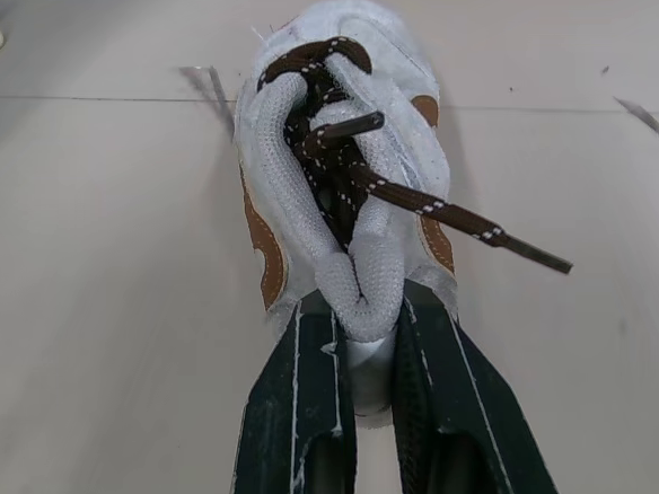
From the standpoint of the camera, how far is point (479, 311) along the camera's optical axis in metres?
0.135

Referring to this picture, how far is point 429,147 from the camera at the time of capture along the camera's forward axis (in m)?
0.107

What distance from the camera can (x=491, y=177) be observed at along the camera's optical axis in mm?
169

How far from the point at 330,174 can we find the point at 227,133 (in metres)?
0.114

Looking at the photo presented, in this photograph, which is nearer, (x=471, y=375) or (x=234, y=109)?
(x=471, y=375)

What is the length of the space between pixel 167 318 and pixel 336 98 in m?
0.092

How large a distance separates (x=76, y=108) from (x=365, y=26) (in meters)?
0.160

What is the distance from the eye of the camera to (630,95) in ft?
0.620

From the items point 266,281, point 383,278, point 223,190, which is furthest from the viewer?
point 223,190

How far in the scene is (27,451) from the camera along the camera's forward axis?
4.87 inches

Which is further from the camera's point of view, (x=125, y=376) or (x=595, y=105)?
(x=595, y=105)

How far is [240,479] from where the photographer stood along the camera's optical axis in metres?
0.056

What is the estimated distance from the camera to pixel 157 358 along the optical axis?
0.452 feet

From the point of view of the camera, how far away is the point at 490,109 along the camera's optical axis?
0.634ft

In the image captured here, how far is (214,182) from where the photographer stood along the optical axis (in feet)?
0.590

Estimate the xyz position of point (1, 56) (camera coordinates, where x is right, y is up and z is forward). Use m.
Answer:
(-0.189, 0.110, 0.249)

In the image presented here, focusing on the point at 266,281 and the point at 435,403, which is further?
the point at 266,281

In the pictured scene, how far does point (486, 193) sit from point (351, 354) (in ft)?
0.362

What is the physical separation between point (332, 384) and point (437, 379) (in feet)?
0.051

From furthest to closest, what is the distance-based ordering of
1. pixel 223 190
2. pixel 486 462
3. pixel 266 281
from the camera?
pixel 223 190 > pixel 266 281 > pixel 486 462

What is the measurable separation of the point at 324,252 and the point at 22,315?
125mm

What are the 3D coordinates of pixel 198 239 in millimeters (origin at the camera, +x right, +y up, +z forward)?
(-49, 3, 163)

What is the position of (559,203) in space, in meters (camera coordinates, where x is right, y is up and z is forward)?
(0.083, 0.016, 0.159)
